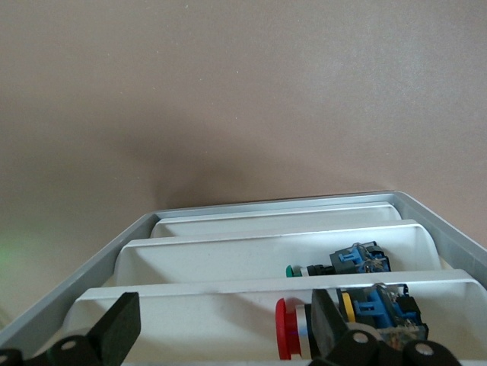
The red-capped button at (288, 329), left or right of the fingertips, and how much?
About 34 mm to the right, I think.
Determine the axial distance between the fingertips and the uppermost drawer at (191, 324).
Around 24 mm forward.
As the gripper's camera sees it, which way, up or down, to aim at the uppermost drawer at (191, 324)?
In the picture, down.
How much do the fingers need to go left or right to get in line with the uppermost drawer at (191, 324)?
About 25 mm to the left, I think.
